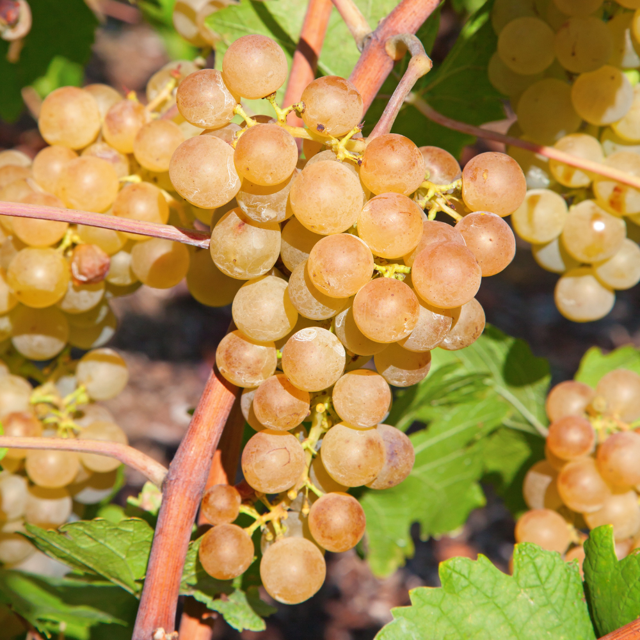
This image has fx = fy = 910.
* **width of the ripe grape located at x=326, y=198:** 16 millimetres
